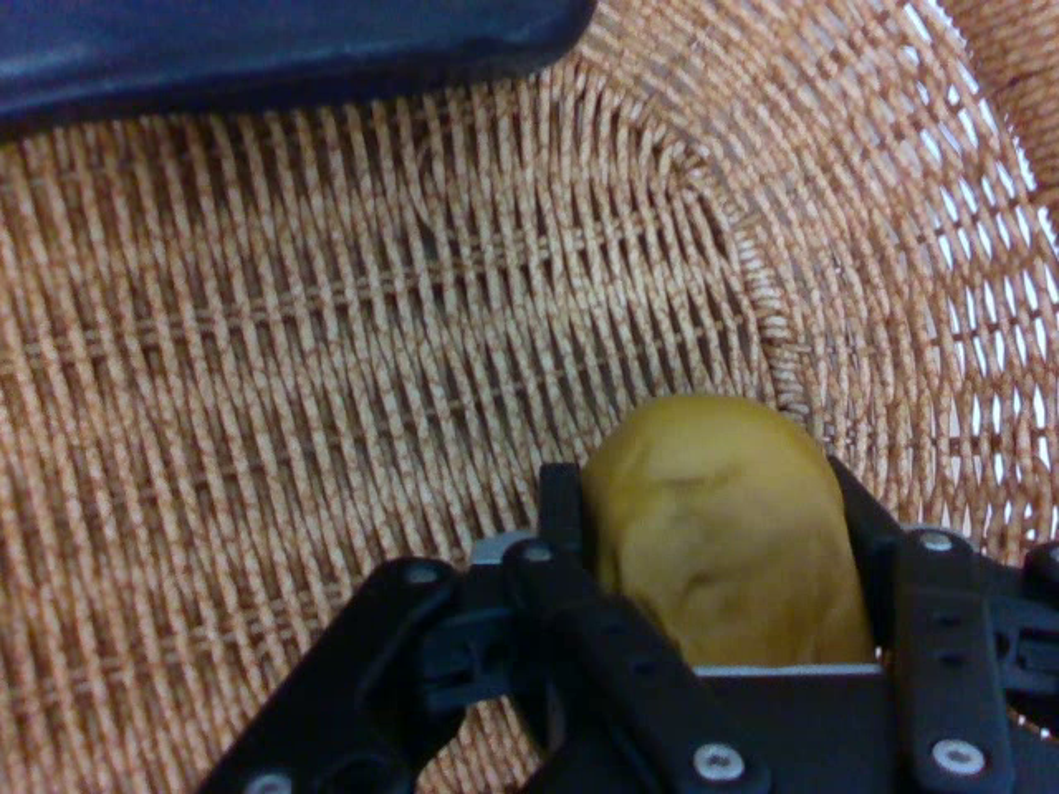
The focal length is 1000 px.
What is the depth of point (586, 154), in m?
0.225
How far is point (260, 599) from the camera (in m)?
0.187
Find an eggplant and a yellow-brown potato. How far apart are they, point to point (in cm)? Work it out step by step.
Eggplant: pixel (247, 52), depth: about 17.0 cm
Yellow-brown potato: pixel (718, 530), depth: about 15.5 cm
Difference across the image: about 11.0 cm
Depth difference = 17.0 - 15.5 = 1.5 cm
Straight-line distance = sqrt(difference across the image^2 + depth difference^2) = sqrt(11.0^2 + 1.5^2) = 11.1 cm
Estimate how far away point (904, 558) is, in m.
0.138
